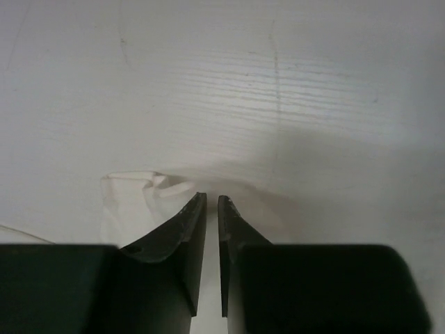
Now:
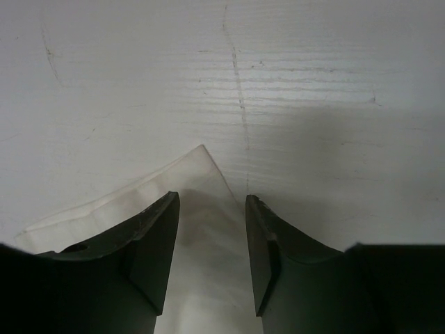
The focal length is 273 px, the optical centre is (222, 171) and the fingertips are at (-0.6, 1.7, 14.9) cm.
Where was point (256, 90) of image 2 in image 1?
[291, 86]
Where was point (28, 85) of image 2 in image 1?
[101, 66]
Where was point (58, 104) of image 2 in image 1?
[125, 83]
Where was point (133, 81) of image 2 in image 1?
[191, 70]
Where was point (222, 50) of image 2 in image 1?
[267, 53]
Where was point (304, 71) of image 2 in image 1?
[327, 75]
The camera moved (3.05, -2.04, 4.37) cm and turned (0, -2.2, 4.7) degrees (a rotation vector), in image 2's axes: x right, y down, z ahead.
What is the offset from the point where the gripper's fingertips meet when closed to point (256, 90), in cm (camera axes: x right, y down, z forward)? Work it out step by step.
Match in image 1: (291, 86)
Lens distortion: small
Without the rotation = (291, 86) rotated by (0, 2.2, -4.7) degrees = (295, 79)
Parallax in x = 295 - 256 = 39 px
Pixels from centre = 295 - 222 = 73 px
Depth = (focal length × move right - pixels from centre × move ahead) / parallax = (273 × 3.05 - 73 × 4.37) / 39 = (832.65 - 319.01) / 39 = 513.64 / 39 = 13.2 cm
Right of the camera = (x - centre x) × depth / focal length = (256 - 222) × 13.2 / 273 = 1.6 cm
Down from the camera = (y - centre y) × depth / focal length = (90 - 171) × 13.2 / 273 = -3.9 cm
From the fingertips = (right, down, depth) - fingertips = (1.6, -3.9, 13.2) - (-0.6, 1.7, 14.9) = (2.2, -5.6, -1.7) cm
Between the fingers? no
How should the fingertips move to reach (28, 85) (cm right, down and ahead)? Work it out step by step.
Match in image 1: (101, 66)
Lens distortion: small
Without the rotation = (101, 66) rotated by (0, 2.2, -4.7) degrees = (105, 77)
Parallax in x = 105 - 28 = 77 px
Pixels from centre = 105 - 222 = -117 px
Depth = (focal length × move right - pixels from centre × move ahead) / parallax = (273 × 3.05 - (-117) × 4.37) / 77 = (832.65 - (-511.29)) / 77 = 1343.94 / 77 = 17.5 cm
Right of the camera = (x - centre x) × depth / focal length = (28 - 222) × 17.5 / 273 = -12.4 cm
Down from the camera = (y - centre y) × depth / focal length = (85 - 171) × 17.5 / 273 = -5.5 cm
From the fingertips = (right, down, depth) - fingertips = (-12.4, -5.5, 17.5) - (-0.6, 1.7, 14.9) = (-11.8, -7.2, 2.6) cm
Between the fingers? no
